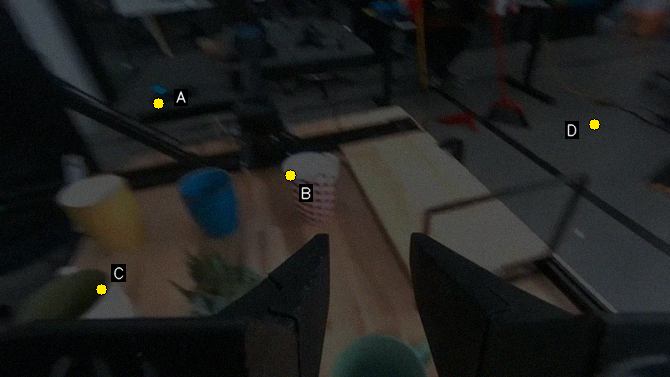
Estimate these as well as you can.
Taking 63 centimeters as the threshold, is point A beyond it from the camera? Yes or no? yes
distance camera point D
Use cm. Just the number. 266.8
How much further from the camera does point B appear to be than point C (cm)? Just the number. 11.9
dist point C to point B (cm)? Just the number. 30.5
